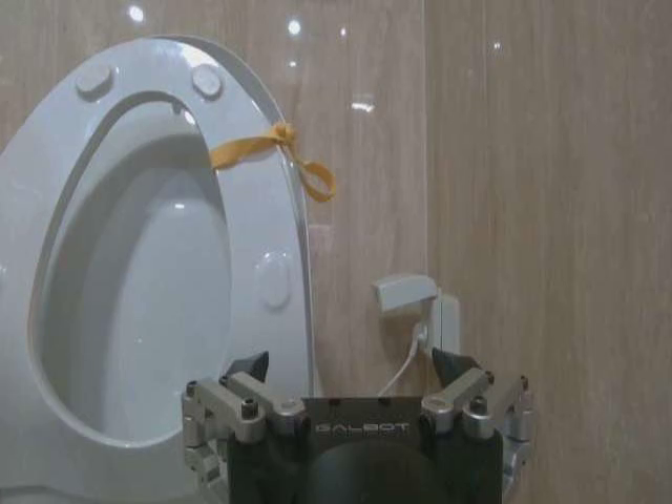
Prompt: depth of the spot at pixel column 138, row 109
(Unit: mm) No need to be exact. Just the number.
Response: 465

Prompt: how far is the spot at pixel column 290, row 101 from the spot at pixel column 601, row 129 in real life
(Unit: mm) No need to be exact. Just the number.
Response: 538

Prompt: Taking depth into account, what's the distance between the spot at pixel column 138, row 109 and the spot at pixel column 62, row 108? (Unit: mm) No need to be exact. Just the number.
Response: 88

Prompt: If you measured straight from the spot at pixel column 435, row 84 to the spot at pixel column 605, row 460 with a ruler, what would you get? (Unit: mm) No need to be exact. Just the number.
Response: 598

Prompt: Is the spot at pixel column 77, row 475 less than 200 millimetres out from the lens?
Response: nope

